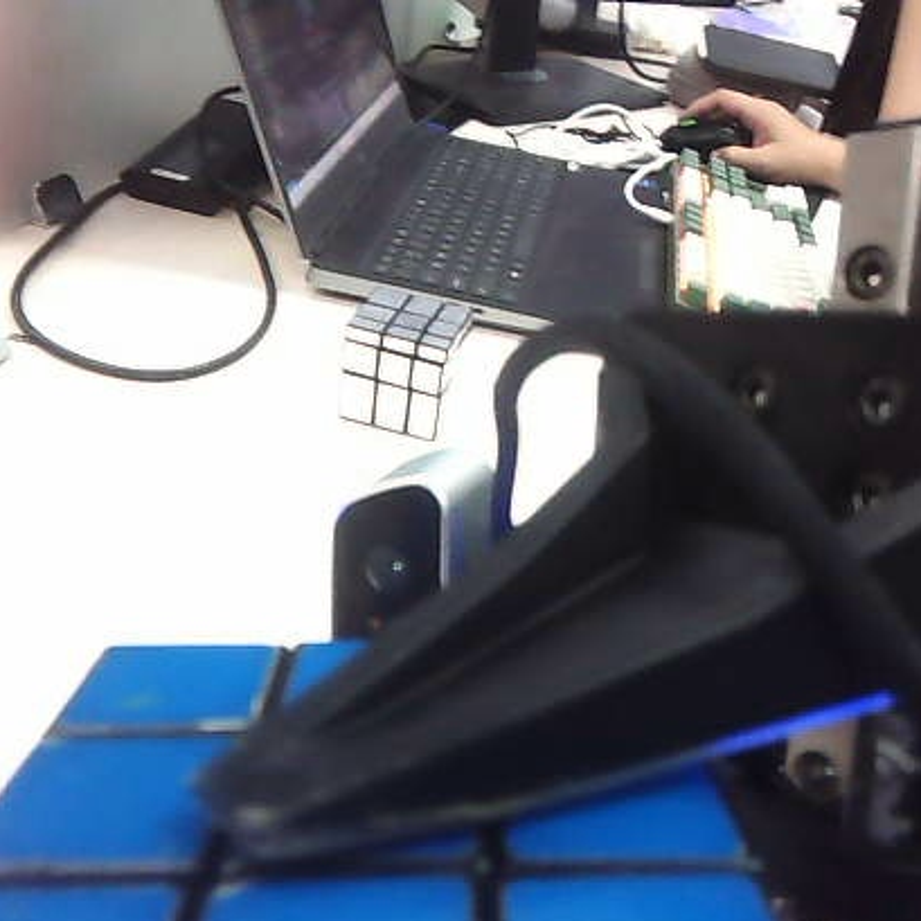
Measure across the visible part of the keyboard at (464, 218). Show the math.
Actual span ≈ 10.9 cm
Edges: (408, 199), (536, 242)
Apparent span = √((536 - 408)² + (242 - 199)²) = 135 px
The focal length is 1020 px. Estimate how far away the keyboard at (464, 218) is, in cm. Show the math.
Depth = focal length × actual span / apparent span = 1020 × 10.9 / 135 = 82.4 cm
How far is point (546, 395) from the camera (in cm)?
62.5
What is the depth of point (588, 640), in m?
0.091
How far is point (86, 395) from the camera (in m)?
0.550
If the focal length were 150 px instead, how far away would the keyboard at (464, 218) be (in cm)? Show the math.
Depth = focal length × actual span / apparent span = 150 × 10.9 / 135 = 12.1 cm
